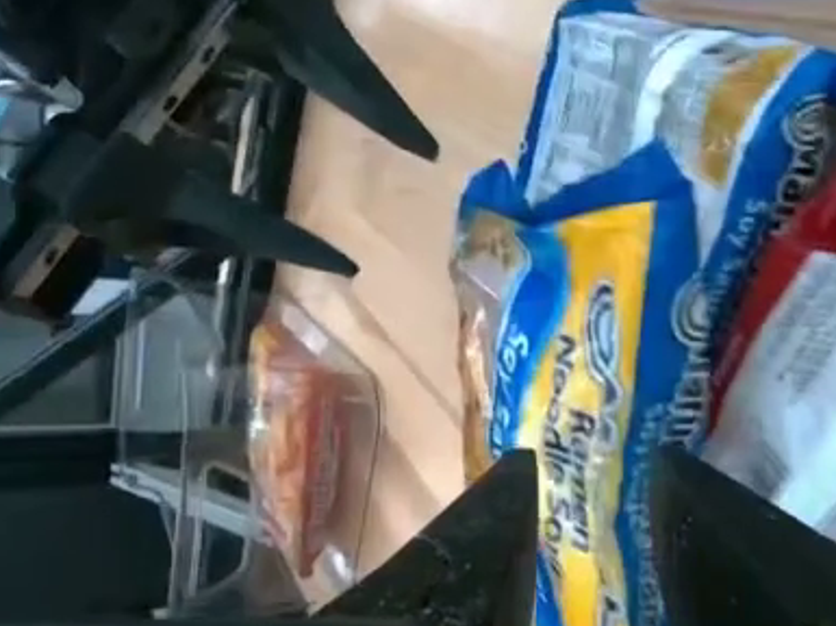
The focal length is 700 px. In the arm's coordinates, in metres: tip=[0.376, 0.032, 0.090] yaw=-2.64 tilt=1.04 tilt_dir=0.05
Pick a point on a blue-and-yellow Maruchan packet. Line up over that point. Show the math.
Blue-and-yellow Maruchan packet: at (574, 264)
Spot straight below the gripper: (822, 449)
Gap right in the picture ≈ -0.054 m
Gap up in the picture ≈ 0.043 m
Picture right, in the arm's axes = (cos(yaw), sin(yaw)) = (cos(-2.64), sin(-2.64)) = (-0.877, -0.481)
Picture up, in the arm's axes = (-sin(yaw), cos(yaw)) = (0.481, -0.877)
Move = gap right × picture right + gap up × picture up = -0.054 × (-0.877, -0.481) + 0.043 × (0.481, -0.877) = (0.068, -0.012) m
New position = tip + move = (0.376, 0.032) + (0.068, -0.012) = (0.444, 0.020) m
Length of the move = √(0.068² + (-0.012)²) = 0.069 m
Lined up before the move (within 0.02 m)? 0.069 ≥ 0.02, so no
